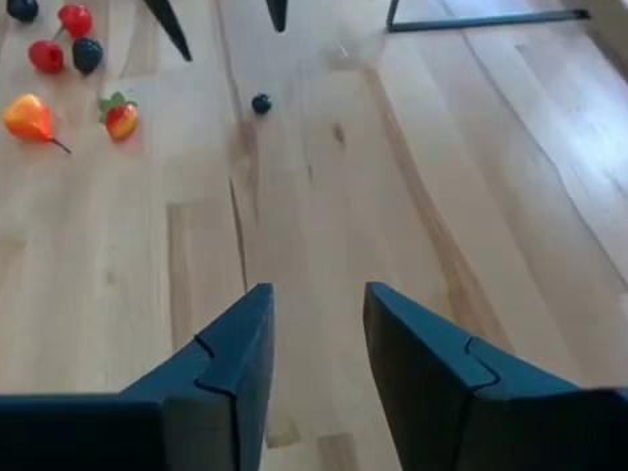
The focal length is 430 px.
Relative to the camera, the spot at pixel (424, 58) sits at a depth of 37 cm.
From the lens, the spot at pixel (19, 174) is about 28 cm away.
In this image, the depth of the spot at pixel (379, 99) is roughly 34 cm.
